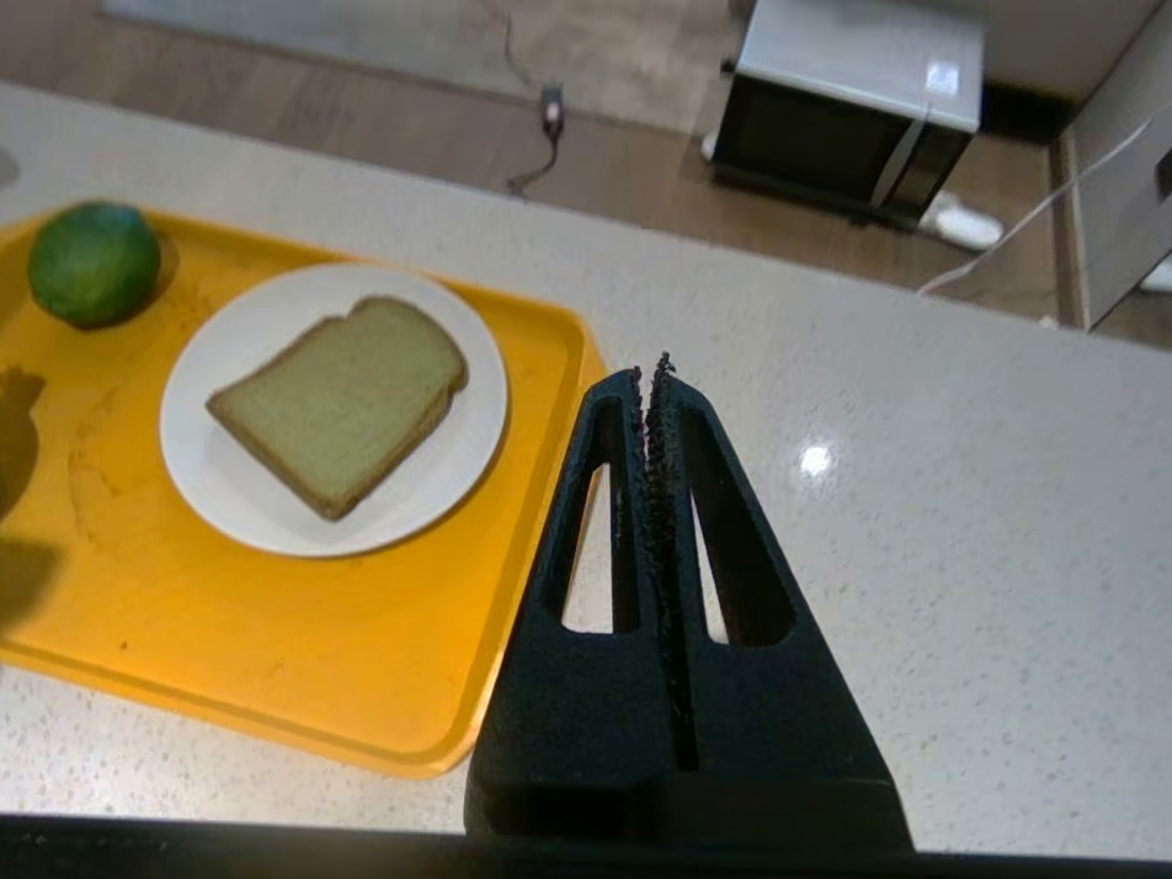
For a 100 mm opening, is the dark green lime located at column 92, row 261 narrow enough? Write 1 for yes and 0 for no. 1
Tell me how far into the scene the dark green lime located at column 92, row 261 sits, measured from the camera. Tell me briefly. The depth is 479 mm.
